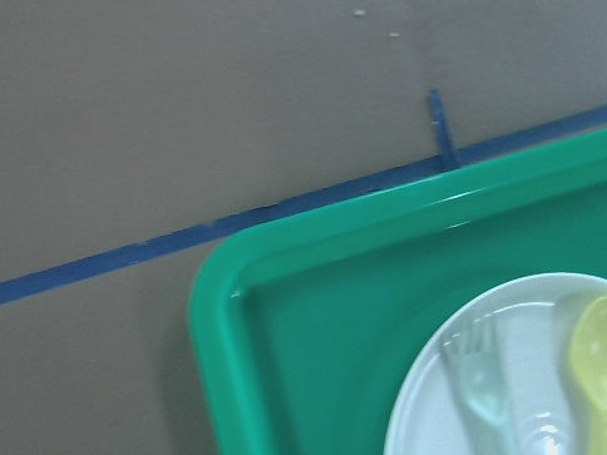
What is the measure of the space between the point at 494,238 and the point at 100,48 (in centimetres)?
22.3

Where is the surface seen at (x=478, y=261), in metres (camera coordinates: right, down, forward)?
(0.091, 0.018, 0.310)

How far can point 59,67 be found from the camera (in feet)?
0.905

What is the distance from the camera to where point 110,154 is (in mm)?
275

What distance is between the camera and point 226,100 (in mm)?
293

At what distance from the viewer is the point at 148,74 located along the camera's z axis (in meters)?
0.285

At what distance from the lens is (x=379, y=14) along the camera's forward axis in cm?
32.3

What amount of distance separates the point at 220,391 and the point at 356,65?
0.594ft

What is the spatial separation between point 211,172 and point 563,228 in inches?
7.60

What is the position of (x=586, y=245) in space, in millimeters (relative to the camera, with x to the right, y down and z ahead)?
(154, 10, 327)

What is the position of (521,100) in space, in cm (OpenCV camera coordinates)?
(12.1, -7.1, 33.4)

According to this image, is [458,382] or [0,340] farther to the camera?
[458,382]

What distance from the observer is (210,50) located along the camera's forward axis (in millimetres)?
295

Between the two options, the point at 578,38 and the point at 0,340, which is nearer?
the point at 0,340

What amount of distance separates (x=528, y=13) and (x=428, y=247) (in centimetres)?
15.5

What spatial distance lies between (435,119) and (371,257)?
0.085 meters

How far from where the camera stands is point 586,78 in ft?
1.140

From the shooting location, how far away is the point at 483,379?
291 mm

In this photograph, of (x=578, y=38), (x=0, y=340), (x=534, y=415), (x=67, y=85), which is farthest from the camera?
(x=578, y=38)

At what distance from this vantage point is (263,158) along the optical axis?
0.959 ft

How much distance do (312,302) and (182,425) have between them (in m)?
0.083

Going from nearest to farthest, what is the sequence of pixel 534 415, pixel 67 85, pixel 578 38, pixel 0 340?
pixel 0 340 → pixel 67 85 → pixel 534 415 → pixel 578 38
